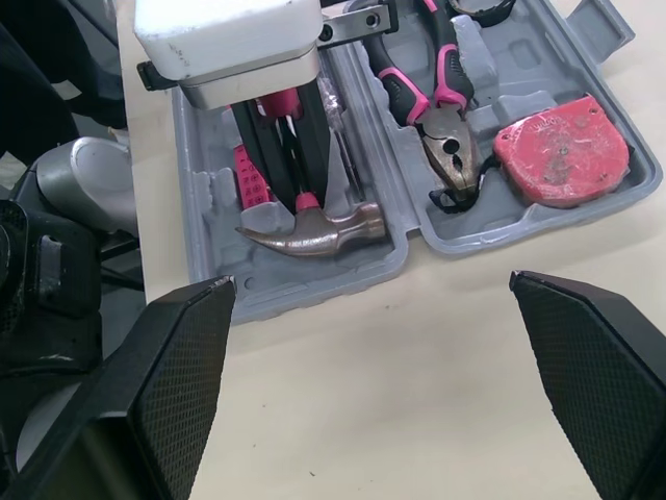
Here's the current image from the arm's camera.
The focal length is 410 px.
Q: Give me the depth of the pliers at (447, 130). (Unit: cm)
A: 22.9 cm
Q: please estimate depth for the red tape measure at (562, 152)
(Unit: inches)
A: 8.1 in
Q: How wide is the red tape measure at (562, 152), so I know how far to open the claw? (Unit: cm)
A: 5.7 cm
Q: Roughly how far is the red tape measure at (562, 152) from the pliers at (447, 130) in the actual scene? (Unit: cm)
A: 6.0 cm
